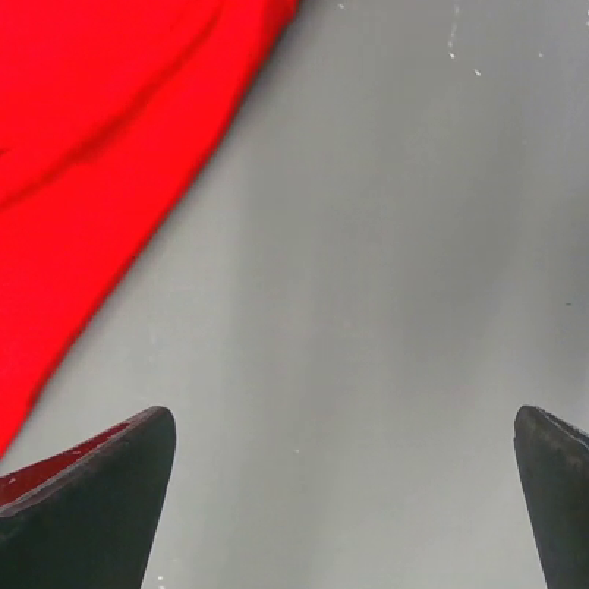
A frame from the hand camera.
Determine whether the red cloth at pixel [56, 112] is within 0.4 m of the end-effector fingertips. Yep.
